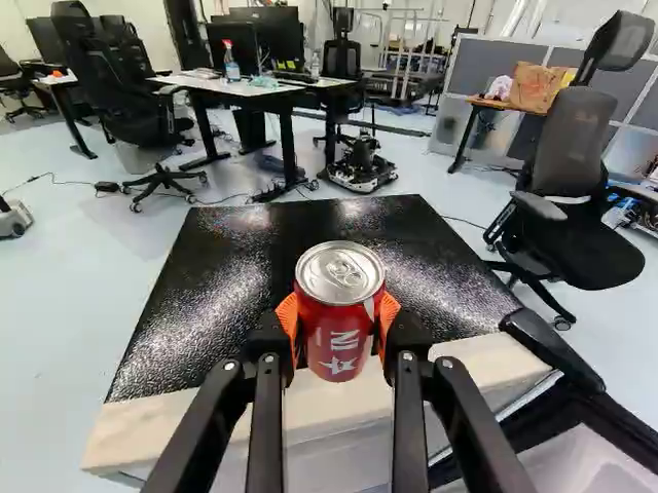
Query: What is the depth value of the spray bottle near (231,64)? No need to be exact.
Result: 1.7 m
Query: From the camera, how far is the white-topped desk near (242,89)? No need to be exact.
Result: 1.6 m
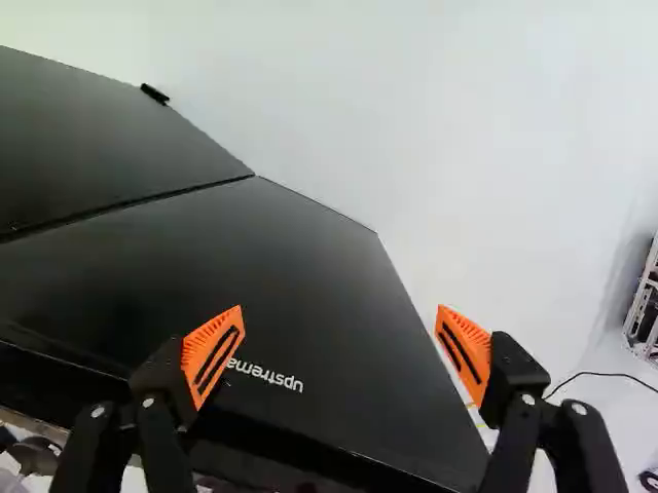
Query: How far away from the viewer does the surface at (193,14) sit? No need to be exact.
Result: 0.7 m
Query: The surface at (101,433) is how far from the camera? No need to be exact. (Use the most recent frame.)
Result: 0.1 m
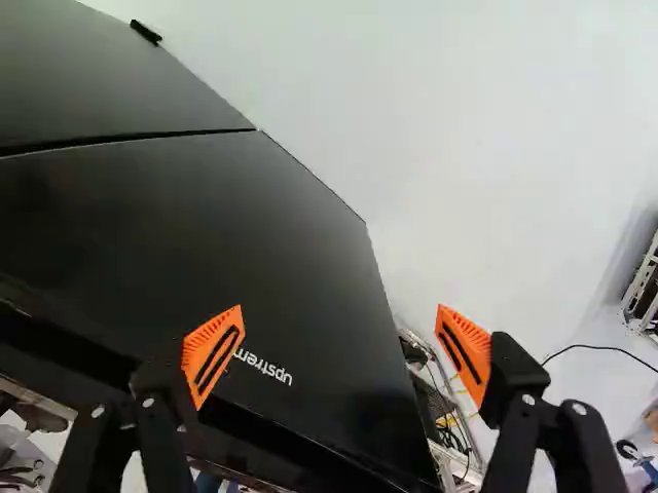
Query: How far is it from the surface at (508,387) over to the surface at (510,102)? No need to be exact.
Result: 0.9 m
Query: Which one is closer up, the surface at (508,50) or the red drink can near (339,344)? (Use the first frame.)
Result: The red drink can near (339,344)
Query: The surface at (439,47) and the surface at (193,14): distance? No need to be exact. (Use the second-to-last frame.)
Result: 0.7 m
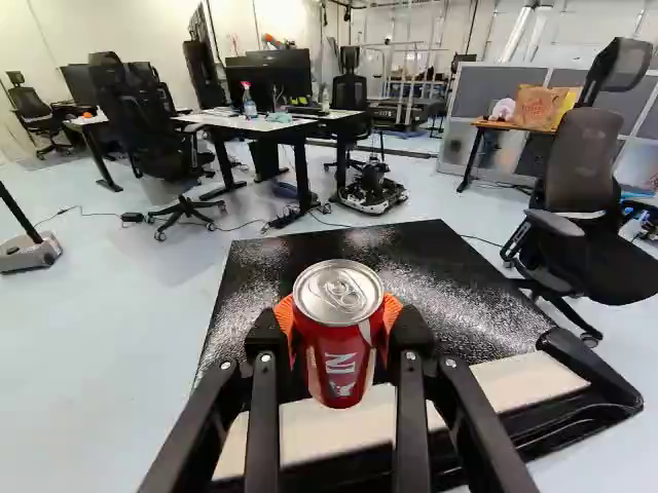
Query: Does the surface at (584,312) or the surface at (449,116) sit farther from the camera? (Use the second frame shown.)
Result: The surface at (584,312)
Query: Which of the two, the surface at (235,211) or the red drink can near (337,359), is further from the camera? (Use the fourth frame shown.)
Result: The surface at (235,211)
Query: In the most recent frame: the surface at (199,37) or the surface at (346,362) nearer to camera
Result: The surface at (346,362)
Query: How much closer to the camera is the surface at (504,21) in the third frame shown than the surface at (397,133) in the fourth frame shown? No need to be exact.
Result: 4.7 m
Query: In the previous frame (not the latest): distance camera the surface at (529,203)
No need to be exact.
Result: 0.9 m
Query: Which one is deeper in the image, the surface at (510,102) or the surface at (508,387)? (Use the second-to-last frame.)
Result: The surface at (510,102)
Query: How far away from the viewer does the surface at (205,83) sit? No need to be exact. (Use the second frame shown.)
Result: 0.7 m
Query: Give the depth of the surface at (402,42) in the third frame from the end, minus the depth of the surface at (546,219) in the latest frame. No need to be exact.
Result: -0.3 m
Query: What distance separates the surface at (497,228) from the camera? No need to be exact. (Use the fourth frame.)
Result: 2.2 m
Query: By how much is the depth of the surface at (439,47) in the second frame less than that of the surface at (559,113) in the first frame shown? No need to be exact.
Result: 0.3 m
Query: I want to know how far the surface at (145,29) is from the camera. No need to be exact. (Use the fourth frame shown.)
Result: 4.3 m
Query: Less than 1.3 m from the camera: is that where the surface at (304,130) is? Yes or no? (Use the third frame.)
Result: Yes
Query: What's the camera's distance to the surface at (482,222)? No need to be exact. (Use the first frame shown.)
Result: 2.0 m
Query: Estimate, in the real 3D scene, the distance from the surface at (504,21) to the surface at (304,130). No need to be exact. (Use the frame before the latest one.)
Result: 0.6 m
